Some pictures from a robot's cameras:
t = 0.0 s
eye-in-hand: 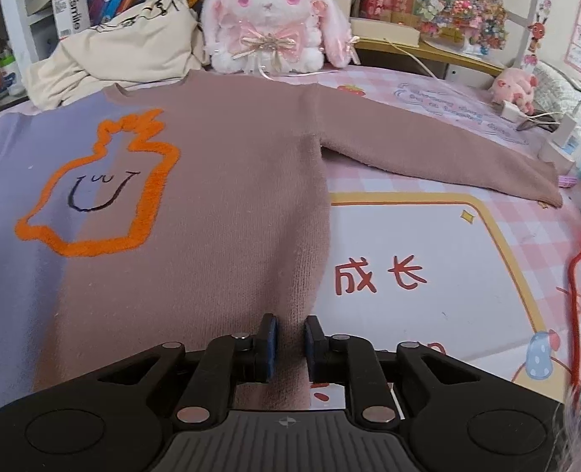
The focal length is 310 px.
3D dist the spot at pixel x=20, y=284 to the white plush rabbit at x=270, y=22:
0.397 metres
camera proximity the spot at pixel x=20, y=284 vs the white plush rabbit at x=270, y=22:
the spot at pixel x=20, y=284
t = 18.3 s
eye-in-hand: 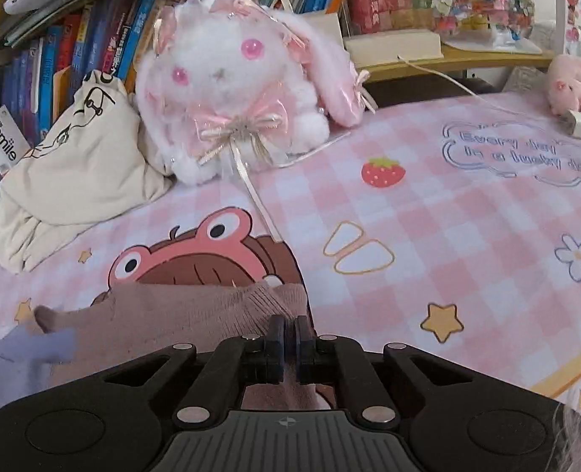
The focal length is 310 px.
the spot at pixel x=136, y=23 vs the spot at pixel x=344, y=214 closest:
the spot at pixel x=344, y=214
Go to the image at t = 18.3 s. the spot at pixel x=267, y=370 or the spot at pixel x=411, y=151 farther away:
the spot at pixel x=411, y=151
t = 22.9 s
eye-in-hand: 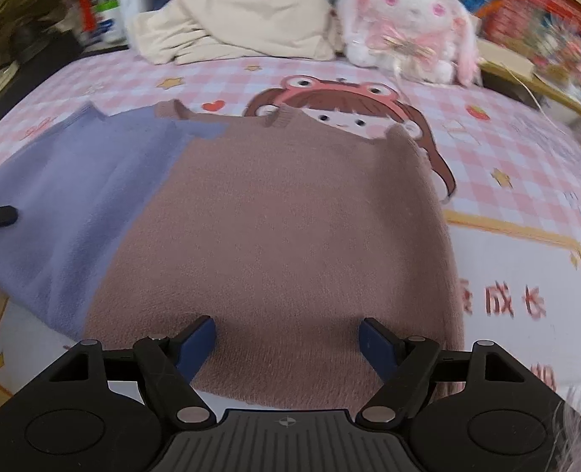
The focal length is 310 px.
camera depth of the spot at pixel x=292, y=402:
0.122 metres
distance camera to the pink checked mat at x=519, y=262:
0.205 metres
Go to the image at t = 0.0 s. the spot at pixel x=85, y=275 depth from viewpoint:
0.179 metres
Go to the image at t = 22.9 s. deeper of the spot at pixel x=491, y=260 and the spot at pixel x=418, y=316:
the spot at pixel x=491, y=260
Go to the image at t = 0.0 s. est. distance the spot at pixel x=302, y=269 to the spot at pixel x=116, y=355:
0.119 metres
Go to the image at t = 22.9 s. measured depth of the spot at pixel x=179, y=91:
0.340 metres
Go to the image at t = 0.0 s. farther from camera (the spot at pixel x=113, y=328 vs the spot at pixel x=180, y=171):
the spot at pixel x=180, y=171
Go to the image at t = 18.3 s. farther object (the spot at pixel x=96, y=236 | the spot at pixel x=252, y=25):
the spot at pixel x=96, y=236
